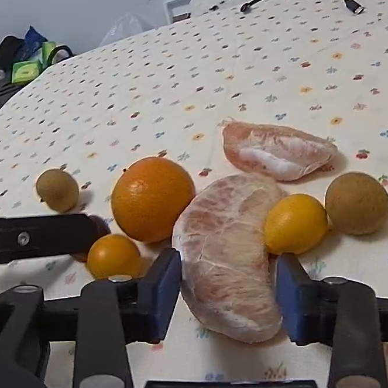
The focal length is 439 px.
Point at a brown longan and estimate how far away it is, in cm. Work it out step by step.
Pixel: (357, 202)
Endpoints: (357, 172), (357, 235)
Size in the image = 235 - 172 = 63 px
Physical size ≈ 2.6 cm
Depth = focal length * physical size / size in the image = 439 * 2.6 / 63 = 18.1 cm
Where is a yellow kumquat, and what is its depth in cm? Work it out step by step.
Pixel: (296, 222)
Endpoints: (264, 225), (328, 223)
Size in the image = sqrt((328 - 264)^2 + (225 - 223)^2) = 64 px
Physical size ≈ 2.7 cm
Depth = focal length * physical size / size in the image = 439 * 2.7 / 64 = 18.5 cm
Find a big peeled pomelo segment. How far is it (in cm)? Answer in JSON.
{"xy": [227, 249], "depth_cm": 15.0}
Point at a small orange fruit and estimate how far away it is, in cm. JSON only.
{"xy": [113, 254], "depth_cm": 17.5}
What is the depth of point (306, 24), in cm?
40.5
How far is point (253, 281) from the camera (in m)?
0.14
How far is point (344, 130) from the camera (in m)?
0.24
